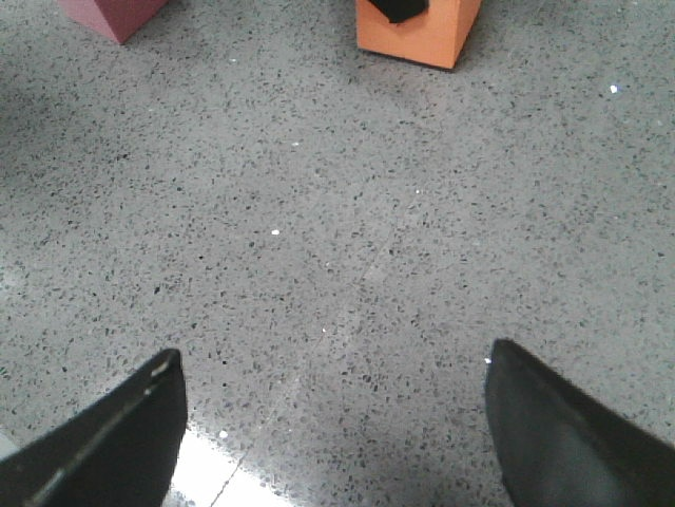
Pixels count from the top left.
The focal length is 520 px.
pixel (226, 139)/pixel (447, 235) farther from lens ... Pixel (226, 139)
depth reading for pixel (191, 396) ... 251 mm
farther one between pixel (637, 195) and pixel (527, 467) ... Pixel (637, 195)
